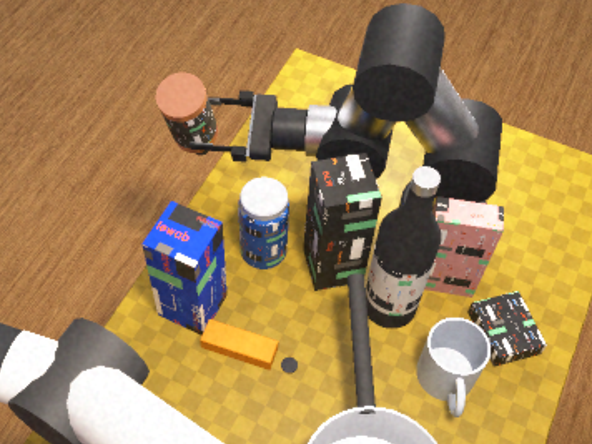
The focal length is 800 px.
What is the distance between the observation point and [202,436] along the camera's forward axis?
62.2 cm

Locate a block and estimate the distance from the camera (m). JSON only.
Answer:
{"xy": [238, 345], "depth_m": 1.068}

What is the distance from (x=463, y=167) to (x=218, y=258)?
33.4 centimetres

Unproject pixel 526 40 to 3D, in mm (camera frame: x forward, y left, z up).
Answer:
(2371, -672, 531)

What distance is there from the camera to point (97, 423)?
669 millimetres

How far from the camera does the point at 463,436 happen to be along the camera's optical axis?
104.0 centimetres

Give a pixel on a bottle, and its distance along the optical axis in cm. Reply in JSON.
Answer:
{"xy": [404, 255], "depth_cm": 96.1}

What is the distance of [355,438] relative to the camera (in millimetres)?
1028

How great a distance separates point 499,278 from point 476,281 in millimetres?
73

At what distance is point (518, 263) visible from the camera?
1.186 metres

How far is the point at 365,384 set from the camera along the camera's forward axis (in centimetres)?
96.7

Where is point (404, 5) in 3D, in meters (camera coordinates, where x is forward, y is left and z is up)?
(0.969, -0.131, 0.262)

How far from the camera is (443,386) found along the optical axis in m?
1.031

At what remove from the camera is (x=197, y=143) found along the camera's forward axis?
1145 mm

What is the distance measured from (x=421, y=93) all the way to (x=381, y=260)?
0.686ft

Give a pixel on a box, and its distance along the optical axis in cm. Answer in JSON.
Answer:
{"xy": [508, 328], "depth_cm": 109.4}
